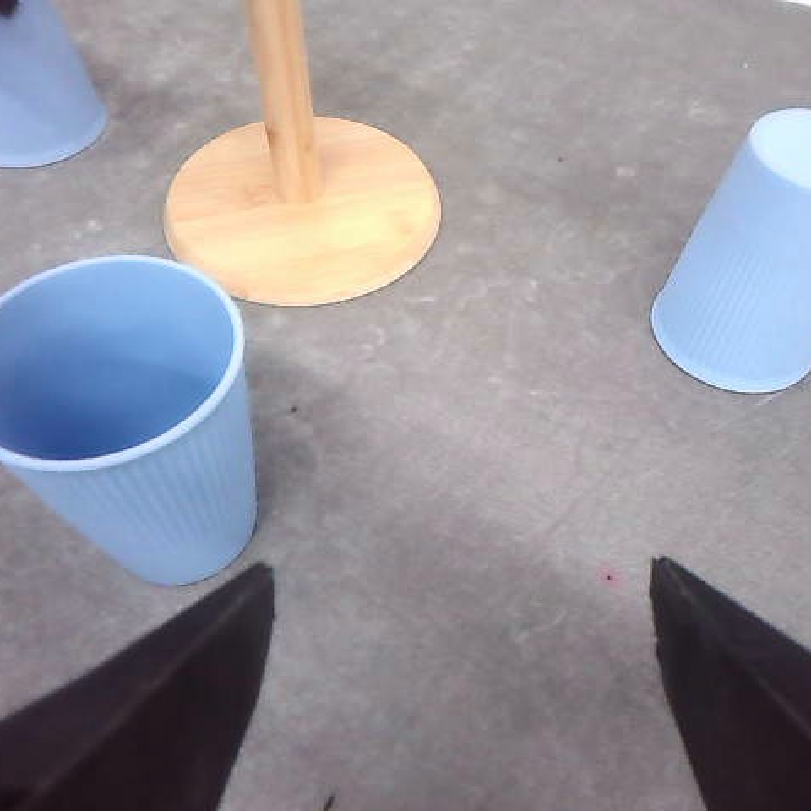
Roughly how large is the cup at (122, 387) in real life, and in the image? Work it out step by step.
Actual size ≈ 10.6 cm
Edges: (8, 293), (254, 496)
Apparent size = √((254 − 8)² + (496 − 293)²) = 319 px
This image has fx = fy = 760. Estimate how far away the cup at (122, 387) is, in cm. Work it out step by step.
Depth = focal length × actual size ÷ apparent size = 760 × 10.6 ÷ 319 = 25.3 cm
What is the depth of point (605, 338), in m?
0.387
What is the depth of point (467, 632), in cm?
29.3
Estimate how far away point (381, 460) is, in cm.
33.8
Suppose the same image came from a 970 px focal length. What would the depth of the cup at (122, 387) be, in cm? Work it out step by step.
Depth = focal length × actual size ÷ apparent size = 970 × 10.6 ÷ 319 = 32.2 cm
